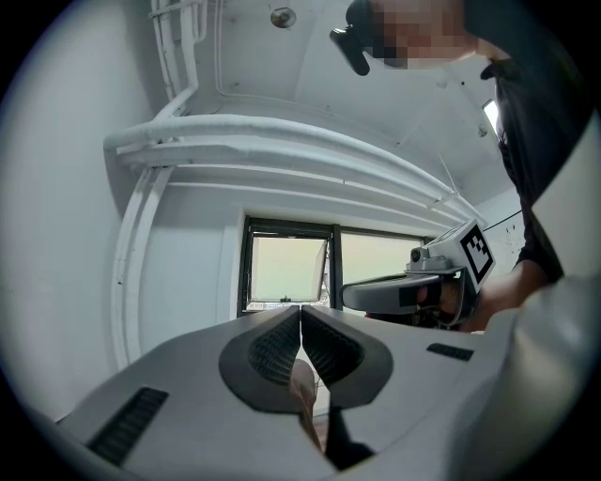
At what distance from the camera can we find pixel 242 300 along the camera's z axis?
1143mm

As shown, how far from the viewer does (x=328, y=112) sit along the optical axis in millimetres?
1438

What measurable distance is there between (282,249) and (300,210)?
19.90 inches

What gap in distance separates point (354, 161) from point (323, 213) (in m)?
0.509

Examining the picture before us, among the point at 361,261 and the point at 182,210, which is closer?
the point at 182,210

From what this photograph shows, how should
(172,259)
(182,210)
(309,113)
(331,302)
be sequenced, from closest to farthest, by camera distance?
(172,259)
(182,210)
(331,302)
(309,113)

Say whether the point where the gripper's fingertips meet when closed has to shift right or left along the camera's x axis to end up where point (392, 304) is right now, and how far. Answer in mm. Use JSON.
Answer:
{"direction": "right", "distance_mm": 80}

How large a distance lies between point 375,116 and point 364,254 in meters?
1.861

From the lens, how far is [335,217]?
1.323m

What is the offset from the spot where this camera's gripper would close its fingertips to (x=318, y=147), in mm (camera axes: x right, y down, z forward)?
(113, -627, 674)

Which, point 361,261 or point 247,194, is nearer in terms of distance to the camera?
point 247,194

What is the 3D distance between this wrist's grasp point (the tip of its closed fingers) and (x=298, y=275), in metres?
1.512

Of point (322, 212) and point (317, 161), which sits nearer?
point (317, 161)

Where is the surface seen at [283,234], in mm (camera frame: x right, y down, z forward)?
(-158, -51, 1377)

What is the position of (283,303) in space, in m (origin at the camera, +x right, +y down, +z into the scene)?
(-0.184, 0.733, 1.527)

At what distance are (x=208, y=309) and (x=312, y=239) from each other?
111.0 centimetres

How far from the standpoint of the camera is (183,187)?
1002 mm

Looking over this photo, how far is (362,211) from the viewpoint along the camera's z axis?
52.25 inches

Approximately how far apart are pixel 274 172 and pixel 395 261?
188.2 centimetres

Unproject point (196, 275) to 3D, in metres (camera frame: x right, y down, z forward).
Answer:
(-0.739, 0.261, 0.879)

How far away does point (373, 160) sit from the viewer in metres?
0.841

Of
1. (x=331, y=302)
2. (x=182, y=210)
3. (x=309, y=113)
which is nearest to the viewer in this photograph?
(x=182, y=210)

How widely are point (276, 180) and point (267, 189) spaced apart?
11.4 centimetres

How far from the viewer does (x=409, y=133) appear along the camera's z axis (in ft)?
4.788

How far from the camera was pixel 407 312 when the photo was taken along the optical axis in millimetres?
108

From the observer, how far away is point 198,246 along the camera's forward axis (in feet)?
3.052

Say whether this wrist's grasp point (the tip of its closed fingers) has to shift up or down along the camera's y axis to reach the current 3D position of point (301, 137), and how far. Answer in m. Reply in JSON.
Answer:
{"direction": "up", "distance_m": 0.641}
